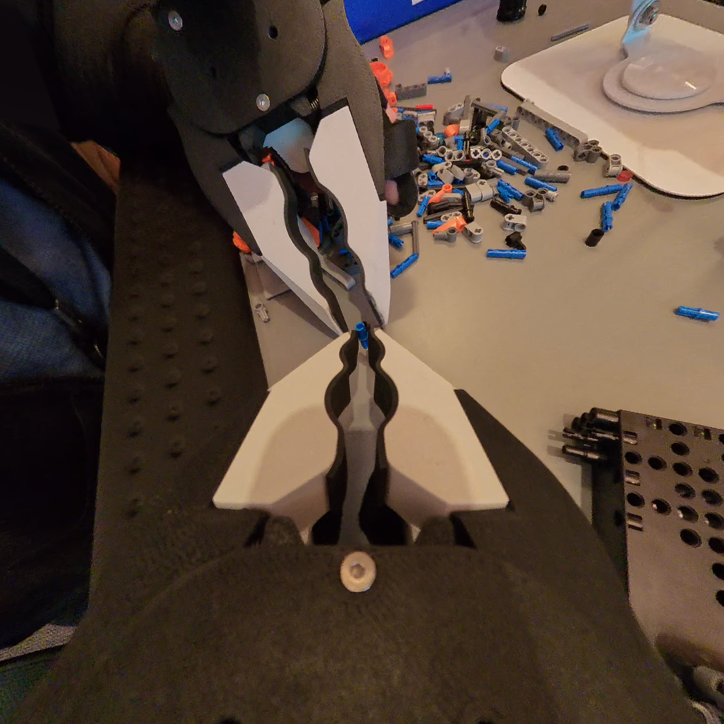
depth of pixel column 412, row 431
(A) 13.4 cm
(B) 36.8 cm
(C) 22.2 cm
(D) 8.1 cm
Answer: D
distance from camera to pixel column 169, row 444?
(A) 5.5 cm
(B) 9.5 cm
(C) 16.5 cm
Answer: C
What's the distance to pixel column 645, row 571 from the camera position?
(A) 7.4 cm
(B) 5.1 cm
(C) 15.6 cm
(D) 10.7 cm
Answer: D
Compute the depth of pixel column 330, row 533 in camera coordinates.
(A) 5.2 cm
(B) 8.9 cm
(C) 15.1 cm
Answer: C
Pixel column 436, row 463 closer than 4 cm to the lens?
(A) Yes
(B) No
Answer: B
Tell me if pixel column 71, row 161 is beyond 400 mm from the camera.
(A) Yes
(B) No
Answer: B
